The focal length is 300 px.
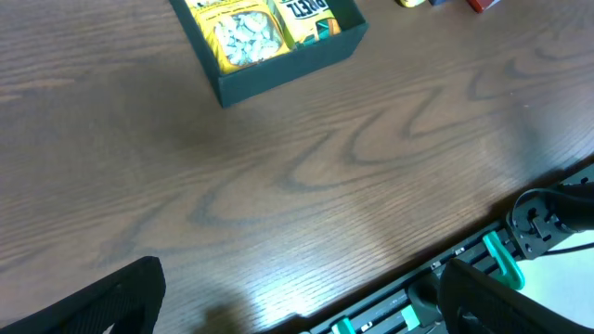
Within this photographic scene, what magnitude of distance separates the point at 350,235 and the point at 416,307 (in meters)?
0.115

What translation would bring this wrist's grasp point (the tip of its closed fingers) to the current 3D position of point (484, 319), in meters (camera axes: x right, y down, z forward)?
(0.047, 0.004, -0.022)

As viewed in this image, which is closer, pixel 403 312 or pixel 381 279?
pixel 403 312

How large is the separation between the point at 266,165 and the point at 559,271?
0.455 meters

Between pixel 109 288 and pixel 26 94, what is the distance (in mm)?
422

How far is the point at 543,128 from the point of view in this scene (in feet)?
1.600

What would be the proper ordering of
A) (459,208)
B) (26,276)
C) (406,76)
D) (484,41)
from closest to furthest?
(26,276) → (459,208) → (406,76) → (484,41)

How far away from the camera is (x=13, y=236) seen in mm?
328

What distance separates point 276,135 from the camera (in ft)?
1.326

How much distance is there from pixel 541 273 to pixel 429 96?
30.5cm

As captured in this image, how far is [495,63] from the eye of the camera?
19.58 inches

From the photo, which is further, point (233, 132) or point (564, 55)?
point (564, 55)

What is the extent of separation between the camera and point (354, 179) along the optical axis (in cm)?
41.2

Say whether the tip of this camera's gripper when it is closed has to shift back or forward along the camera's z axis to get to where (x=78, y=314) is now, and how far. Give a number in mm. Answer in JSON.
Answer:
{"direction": "back", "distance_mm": 35}

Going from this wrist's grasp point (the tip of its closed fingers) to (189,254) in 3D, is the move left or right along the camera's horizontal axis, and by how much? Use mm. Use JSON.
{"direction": "left", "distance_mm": 128}

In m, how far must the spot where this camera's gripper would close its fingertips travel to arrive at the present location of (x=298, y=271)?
0.294

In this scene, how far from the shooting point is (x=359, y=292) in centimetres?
38.2

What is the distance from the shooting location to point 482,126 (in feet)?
1.532

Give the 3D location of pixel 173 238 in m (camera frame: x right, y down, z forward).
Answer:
(-0.149, 0.085, 0.356)

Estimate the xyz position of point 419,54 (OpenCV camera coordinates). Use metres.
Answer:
(0.189, -0.179, 0.473)

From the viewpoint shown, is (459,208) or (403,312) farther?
(459,208)

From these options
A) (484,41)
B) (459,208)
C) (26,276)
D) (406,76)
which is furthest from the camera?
(484,41)

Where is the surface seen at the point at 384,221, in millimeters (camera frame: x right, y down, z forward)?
(116, 72, 407)

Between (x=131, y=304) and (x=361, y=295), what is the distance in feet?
1.150

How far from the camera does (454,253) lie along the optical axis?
0.392 meters

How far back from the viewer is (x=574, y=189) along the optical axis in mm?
411

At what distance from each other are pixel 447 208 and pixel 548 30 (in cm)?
40.0
